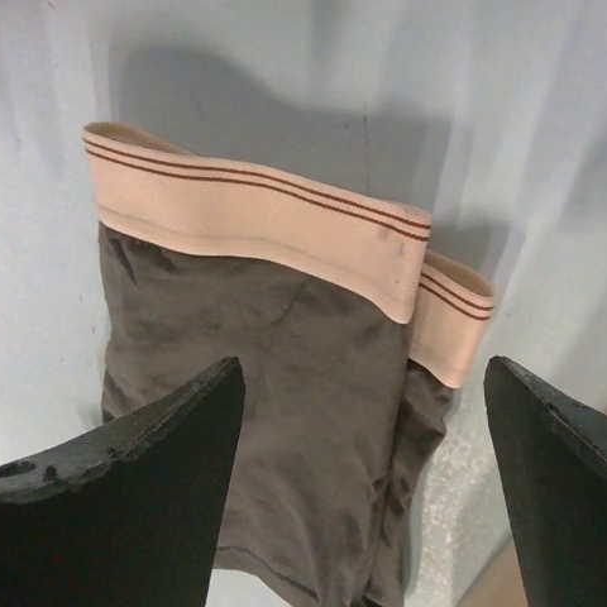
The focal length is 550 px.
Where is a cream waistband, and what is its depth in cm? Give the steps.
Pixel: (202, 205)
Edge pixels: (83, 133), (484, 320)
Size in pixels = √((484 - 83)² + (320 - 133)²) = 442 px
Physical size ≈ 14.8 cm
Depth = focal length × physical size / size in pixels = 550 × 14.8 / 442 = 18.4 cm
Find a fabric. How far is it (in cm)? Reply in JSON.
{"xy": [273, 271], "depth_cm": 19.4}
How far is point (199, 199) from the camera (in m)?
0.178
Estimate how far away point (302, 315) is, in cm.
19.9
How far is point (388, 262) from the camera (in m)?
0.161
